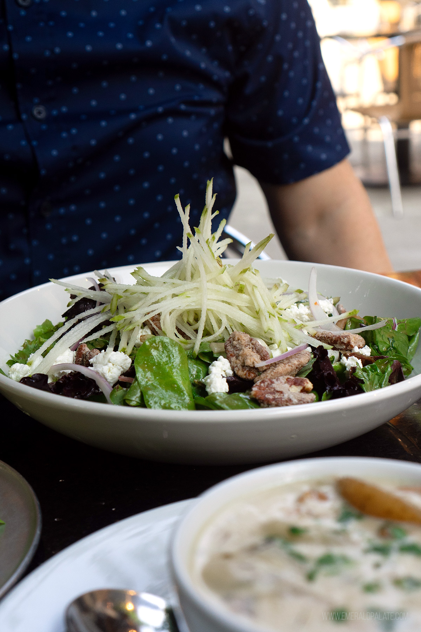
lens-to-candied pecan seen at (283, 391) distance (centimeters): 45.5
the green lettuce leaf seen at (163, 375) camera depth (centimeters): 47.3
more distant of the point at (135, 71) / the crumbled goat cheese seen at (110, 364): point at (135, 71)
